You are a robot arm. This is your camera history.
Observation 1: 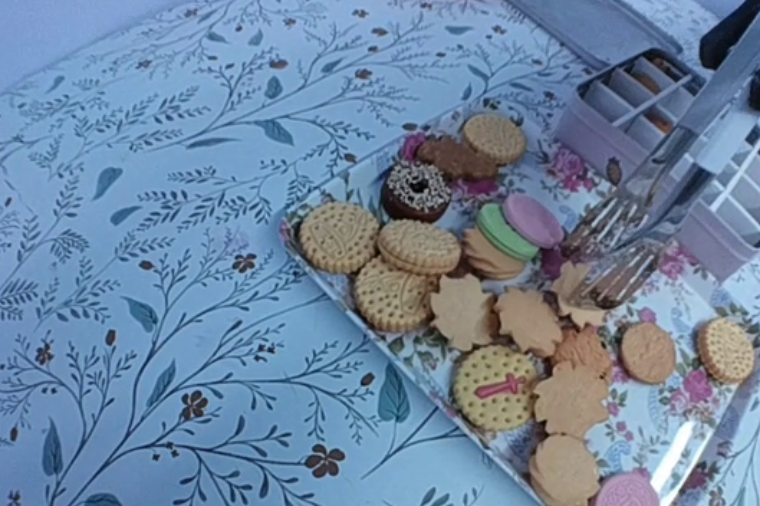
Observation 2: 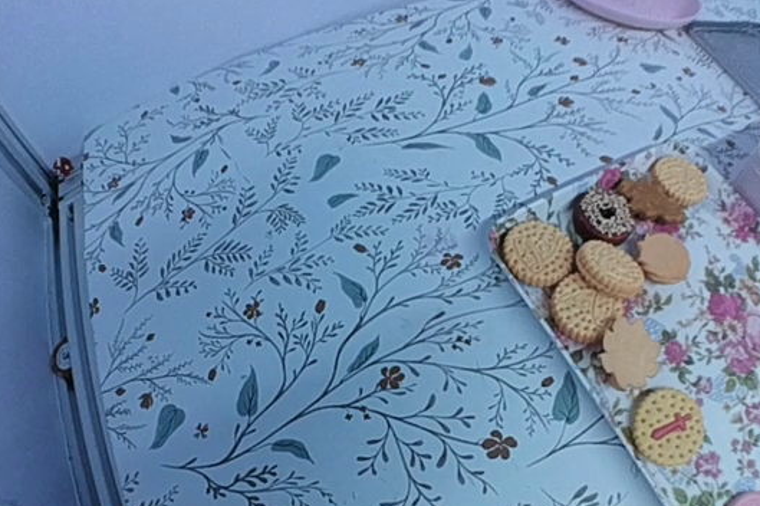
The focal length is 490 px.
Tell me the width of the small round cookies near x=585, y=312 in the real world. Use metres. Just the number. 0.041
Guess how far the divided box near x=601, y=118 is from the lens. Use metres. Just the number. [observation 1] 0.310
